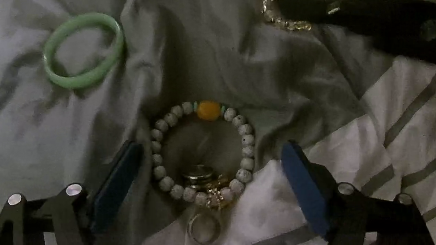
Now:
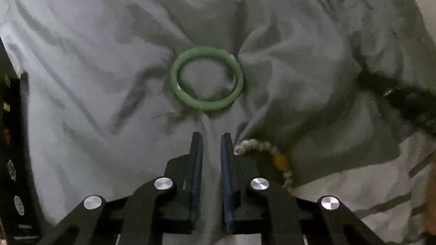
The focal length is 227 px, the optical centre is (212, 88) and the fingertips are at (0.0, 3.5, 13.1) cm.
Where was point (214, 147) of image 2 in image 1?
[80, 131]
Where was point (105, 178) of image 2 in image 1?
out of view
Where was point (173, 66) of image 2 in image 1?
[45, 45]
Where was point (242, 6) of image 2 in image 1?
out of view
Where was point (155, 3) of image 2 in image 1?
out of view
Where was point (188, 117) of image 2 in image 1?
[59, 100]
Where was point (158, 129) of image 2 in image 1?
[26, 121]
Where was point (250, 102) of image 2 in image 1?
[128, 65]
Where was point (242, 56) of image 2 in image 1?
[124, 14]
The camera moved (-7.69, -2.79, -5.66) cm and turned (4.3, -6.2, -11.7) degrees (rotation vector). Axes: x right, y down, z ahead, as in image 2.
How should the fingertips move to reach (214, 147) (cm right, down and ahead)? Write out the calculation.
Match in image 1: (80, 131)
Lens distortion: too large to triangulate
Depth by eye ≈ 18.8 cm
Right of the camera = (x − centre x) × depth ÷ focal length = (214 − 212) × 18.8 ÷ 227 = 0.2 cm
Down from the camera = (y − centre y) × depth ÷ focal length = (147 − 88) × 18.8 ÷ 227 = 4.9 cm
Offset = (right, down, depth) − fingertips = (0.2, 4.9, 18.8) − (0.0, 3.5, 13.1) = (0.2, 1.4, 5.7) cm
Between the fingers? no
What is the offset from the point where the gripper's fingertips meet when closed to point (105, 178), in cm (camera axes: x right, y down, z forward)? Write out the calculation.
Match in image 1: out of view, so can't triangulate
Depth by eye ≈ 14.2 cm
Right of the camera ≈ -7.7 cm
Down from the camera ≈ 6.5 cm
Offset = (right, down, depth) − fingertips = (-7.7, 6.5, 14.2) − (0.0, 3.5, 13.1) = (-7.7, 3.0, 1.1) cm
Between the fingers? no
